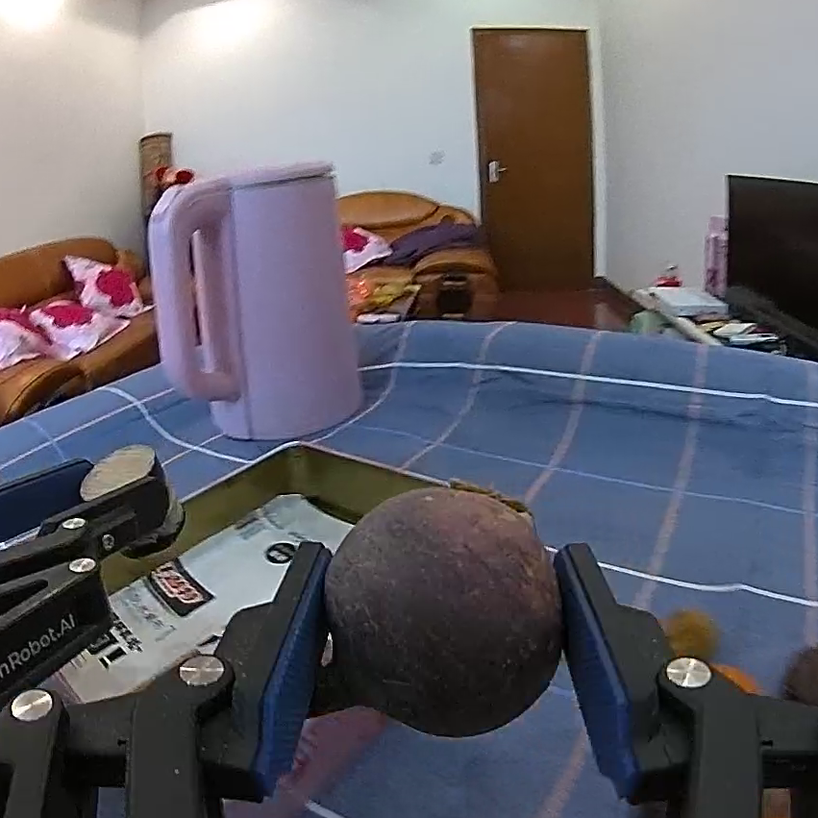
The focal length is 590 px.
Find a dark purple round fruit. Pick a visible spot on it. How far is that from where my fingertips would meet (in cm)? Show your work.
Where the fingertips would meet: pixel (443, 567), depth ≈ 12.9 cm
Dark purple round fruit: pixel (440, 590), depth ≈ 9.3 cm
Forward = object depth − fingertip depth = 9.3 − 12.9 = -3.6 cm
Right of the fingertips ≈ -0.1 cm
Down from the fingertips ≈ -0.6 cm
Total distance = √(forward² + right² + down²) = √((-3.6)² + (-0.1)² + (-0.6)²) = 3.7 cm
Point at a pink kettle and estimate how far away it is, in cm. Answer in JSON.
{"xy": [253, 321], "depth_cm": 43.2}
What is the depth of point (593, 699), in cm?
8.0
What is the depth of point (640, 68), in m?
2.991
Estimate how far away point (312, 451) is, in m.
0.344
